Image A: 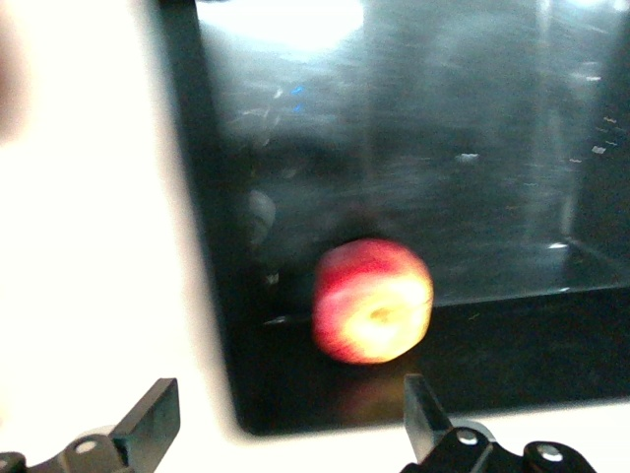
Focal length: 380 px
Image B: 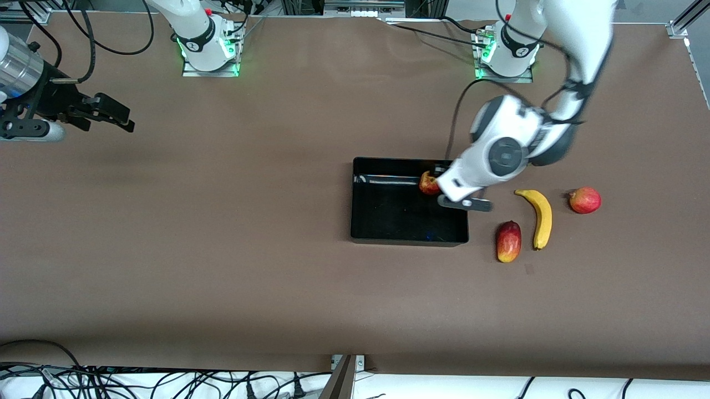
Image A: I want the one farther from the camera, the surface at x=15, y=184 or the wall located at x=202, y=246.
The farther one is the surface at x=15, y=184.
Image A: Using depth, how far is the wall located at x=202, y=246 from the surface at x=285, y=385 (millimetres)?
About 106 mm, straight-line.
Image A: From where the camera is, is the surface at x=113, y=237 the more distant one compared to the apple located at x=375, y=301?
yes
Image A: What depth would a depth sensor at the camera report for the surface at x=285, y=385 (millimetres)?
I'd estimate 230 mm.
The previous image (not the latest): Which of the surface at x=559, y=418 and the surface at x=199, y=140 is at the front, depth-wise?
The surface at x=199, y=140 sits closer.
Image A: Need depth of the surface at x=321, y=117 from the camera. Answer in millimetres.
About 240 mm.
